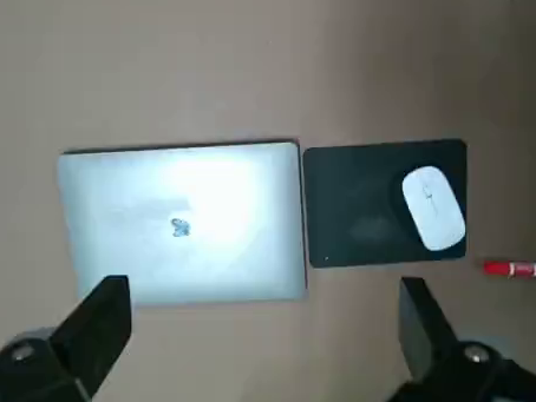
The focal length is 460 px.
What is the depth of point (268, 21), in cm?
55.3
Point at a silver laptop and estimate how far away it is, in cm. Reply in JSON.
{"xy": [200, 223], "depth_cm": 58.9}
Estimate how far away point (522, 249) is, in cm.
60.5
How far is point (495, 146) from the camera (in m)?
0.58
